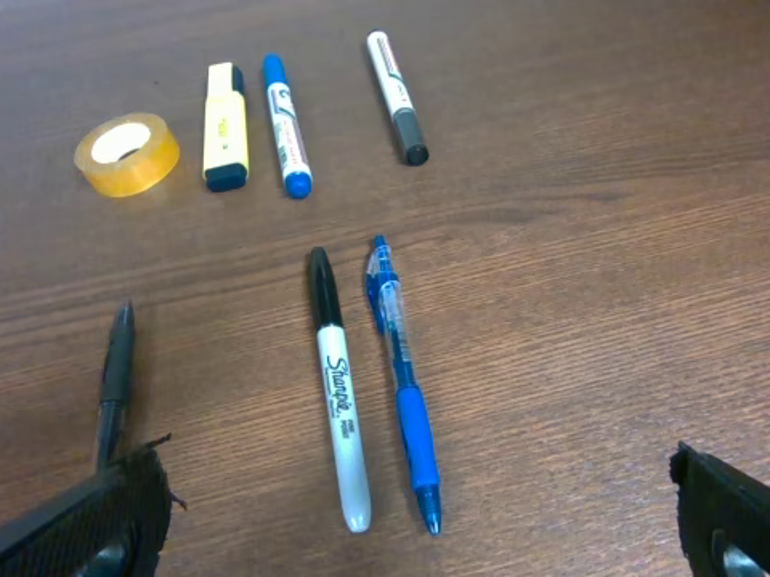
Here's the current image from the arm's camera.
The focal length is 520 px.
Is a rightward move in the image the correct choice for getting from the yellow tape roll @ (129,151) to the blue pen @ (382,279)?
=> Yes
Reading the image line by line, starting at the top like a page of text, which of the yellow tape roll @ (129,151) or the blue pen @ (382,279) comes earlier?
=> The yellow tape roll
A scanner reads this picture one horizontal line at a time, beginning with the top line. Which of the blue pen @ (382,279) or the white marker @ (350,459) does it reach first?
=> The blue pen
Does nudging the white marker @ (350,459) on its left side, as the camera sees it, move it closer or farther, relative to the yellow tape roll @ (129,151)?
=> Farther
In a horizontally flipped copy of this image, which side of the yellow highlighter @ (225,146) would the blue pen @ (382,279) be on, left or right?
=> Left
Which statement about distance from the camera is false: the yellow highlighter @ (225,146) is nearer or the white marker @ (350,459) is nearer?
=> The yellow highlighter is nearer
